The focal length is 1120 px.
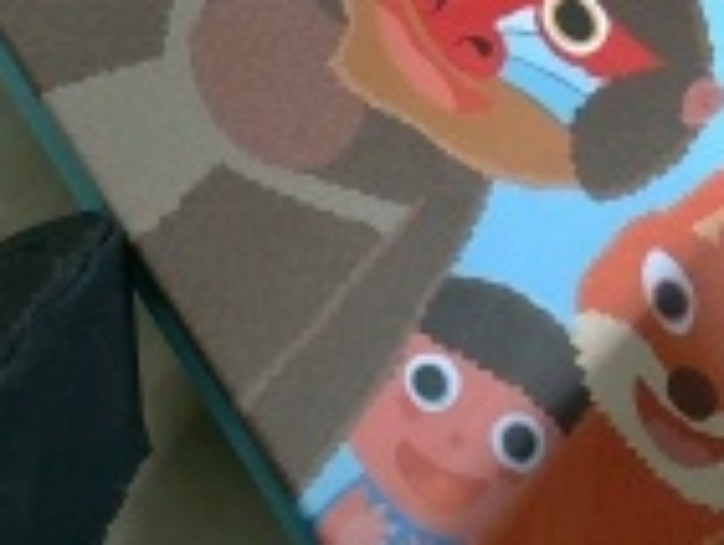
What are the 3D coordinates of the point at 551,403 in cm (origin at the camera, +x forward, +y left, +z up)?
(9.7, -1.7, -1.1)

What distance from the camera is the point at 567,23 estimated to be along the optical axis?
0.108 m

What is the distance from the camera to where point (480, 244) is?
0.321 ft

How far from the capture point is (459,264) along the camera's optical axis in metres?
0.097

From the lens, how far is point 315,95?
0.096m

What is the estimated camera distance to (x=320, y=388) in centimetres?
9.2

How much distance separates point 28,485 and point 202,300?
0.071ft

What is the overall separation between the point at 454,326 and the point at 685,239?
0.028m

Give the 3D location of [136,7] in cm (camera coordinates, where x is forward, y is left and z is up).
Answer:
(9.2, 1.9, 2.2)

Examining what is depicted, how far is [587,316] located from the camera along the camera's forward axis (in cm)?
10.0

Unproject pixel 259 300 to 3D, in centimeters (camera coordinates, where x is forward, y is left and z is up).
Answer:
(9.1, 0.8, -0.2)

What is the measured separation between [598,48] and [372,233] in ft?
0.107

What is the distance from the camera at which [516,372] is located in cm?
9.7

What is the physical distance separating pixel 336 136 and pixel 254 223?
0.011 meters

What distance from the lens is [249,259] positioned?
0.092m

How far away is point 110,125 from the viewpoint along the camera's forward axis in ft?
0.296
